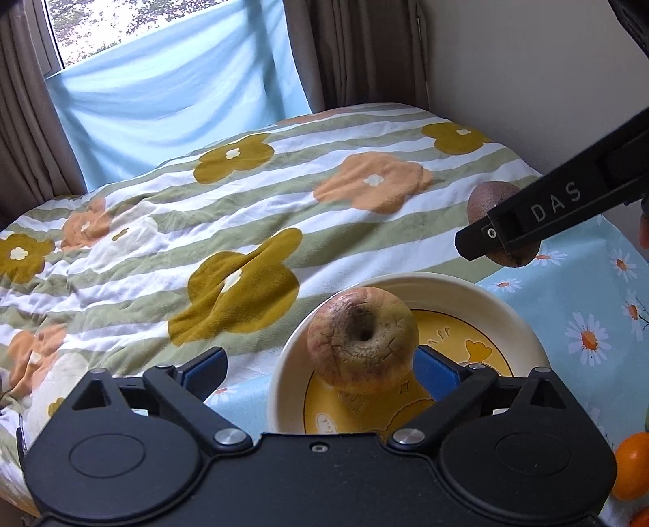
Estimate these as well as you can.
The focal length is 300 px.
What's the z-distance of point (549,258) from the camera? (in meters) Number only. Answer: 0.274
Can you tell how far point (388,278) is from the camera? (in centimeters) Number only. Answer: 23.6
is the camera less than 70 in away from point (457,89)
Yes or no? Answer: Yes
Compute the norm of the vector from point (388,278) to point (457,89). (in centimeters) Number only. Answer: 115.5
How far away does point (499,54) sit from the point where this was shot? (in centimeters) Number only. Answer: 64.9
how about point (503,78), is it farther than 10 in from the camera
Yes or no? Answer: Yes
